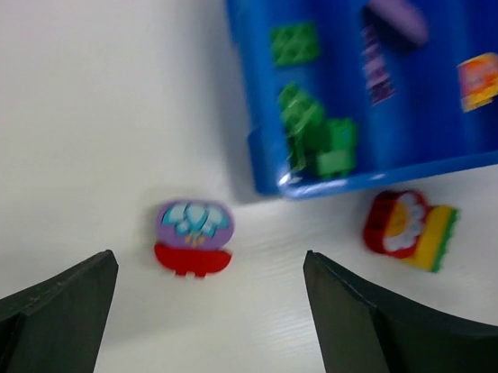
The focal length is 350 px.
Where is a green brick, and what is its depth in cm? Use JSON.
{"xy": [294, 42], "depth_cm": 30.4}
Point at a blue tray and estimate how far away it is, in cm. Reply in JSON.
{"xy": [416, 135], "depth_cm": 32.7}
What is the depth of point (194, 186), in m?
0.309
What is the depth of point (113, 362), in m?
0.304
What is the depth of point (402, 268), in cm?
34.4
